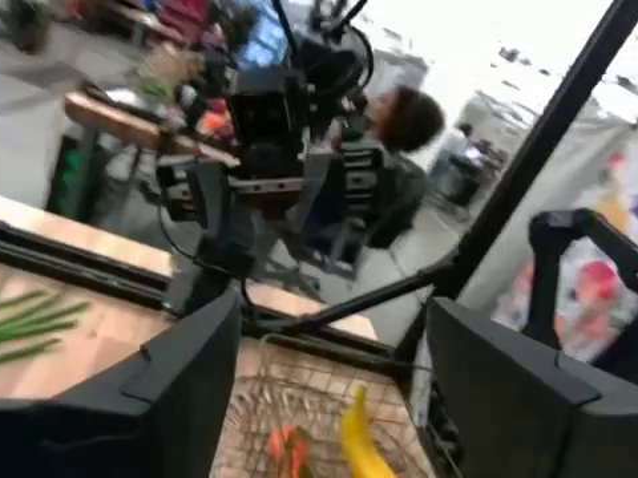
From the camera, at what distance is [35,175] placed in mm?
2705

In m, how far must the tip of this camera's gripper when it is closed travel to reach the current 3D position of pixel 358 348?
0.718

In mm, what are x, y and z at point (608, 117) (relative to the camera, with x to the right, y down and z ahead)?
(1800, -759, 2739)

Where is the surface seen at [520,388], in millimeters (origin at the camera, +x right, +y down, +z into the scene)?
(32, 24, 70)

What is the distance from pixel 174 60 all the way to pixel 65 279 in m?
1.607

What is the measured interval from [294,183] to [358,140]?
0.219 feet

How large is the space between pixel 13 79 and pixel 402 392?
498.0 centimetres

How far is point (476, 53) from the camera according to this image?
4.918m

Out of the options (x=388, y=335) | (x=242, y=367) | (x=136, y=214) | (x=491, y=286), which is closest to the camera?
(x=242, y=367)

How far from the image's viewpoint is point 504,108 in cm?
504.9

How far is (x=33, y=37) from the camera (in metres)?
4.727

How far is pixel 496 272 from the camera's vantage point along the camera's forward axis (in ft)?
10.556

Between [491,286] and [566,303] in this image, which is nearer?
[566,303]

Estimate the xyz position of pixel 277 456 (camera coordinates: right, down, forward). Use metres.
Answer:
(-0.049, 0.252, 0.494)

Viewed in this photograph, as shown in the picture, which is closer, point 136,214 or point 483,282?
point 136,214

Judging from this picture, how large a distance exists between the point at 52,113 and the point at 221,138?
113.28 inches

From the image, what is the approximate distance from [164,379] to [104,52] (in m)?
6.178

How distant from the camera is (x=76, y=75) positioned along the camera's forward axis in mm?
4995

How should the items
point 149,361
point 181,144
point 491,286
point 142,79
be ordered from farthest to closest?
point 491,286 → point 142,79 → point 181,144 → point 149,361

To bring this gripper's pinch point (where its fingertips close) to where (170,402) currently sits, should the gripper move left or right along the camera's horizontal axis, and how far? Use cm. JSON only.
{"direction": "left", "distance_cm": 2.7}

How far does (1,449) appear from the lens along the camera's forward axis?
0.109 ft

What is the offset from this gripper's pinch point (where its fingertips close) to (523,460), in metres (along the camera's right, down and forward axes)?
(0.027, 0.016, -0.040)

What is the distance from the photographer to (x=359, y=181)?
37.4 centimetres

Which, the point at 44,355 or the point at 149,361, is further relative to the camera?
the point at 44,355

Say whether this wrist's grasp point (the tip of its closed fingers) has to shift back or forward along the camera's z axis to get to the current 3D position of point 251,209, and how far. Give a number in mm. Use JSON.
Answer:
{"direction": "forward", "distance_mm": 272}

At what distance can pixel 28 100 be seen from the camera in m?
3.788

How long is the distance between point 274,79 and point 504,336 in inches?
12.94
